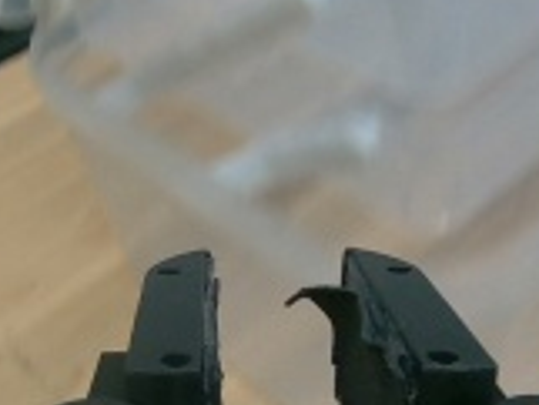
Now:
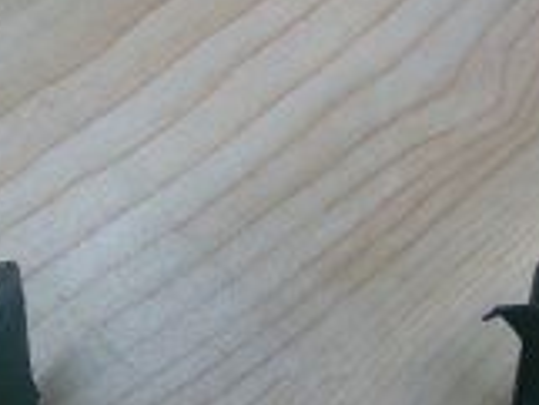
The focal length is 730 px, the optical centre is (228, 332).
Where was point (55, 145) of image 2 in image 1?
out of view
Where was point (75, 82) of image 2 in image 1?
out of view
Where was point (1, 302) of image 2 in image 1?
on the gripper
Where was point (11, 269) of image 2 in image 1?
on the gripper
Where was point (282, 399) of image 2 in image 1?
out of view
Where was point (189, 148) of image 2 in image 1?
out of view
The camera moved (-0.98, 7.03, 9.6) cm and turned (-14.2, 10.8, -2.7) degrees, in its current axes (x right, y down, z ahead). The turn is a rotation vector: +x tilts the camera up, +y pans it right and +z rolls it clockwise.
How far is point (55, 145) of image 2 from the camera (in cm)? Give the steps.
Same point in image 1: out of view, so can't triangulate
Depth ~ 12.6 cm
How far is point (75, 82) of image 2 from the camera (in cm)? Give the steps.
Same point in image 1: out of view, so can't triangulate
Depth ~ 13.1 cm
